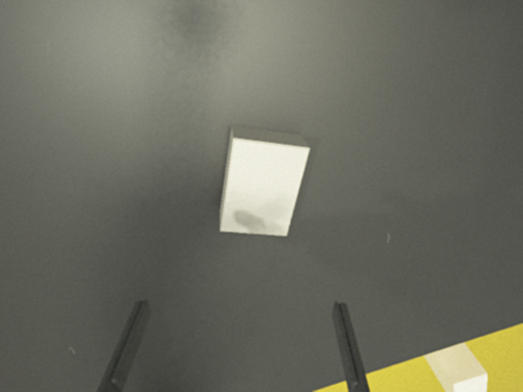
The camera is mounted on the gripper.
> what sideways move puts the gripper in line with the block seen at x=262, y=181?
Right by 0.3 inches
> Suppose you drive the end effector forward by 2 inches. Would you still come up short of the block seen at x=262, y=181?
Yes
> What lateral correction lines the TCP up with point x=386, y=165?
Right by 4.6 inches
> how far sideways is point x=271, y=47 from the tool tip
Right by 0.6 inches
